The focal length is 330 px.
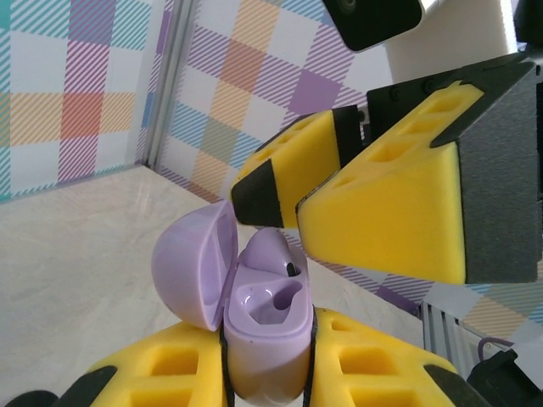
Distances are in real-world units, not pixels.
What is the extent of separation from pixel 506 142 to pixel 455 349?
0.665 metres

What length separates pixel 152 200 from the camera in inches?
27.25

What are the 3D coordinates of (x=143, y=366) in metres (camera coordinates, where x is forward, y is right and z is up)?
(0.062, -0.023, -0.030)

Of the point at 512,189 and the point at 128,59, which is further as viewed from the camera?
the point at 128,59

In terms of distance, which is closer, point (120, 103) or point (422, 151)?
point (422, 151)

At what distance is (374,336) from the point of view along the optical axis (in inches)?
2.78

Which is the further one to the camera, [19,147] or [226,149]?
[226,149]

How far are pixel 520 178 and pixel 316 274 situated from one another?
0.606 metres

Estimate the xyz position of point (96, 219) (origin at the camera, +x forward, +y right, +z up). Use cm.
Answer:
(57.6, -29.6, -2.5)

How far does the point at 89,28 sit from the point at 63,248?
377mm

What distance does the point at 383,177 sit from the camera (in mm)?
75

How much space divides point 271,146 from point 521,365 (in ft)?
1.333

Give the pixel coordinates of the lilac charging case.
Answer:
[267,320]

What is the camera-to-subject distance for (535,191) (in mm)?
84

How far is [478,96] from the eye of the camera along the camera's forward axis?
0.083m

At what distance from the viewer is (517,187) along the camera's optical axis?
81 mm

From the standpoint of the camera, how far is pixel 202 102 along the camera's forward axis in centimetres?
78.9

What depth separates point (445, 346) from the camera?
1.996 feet

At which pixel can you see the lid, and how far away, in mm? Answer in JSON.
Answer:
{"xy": [191, 264], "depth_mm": 67}
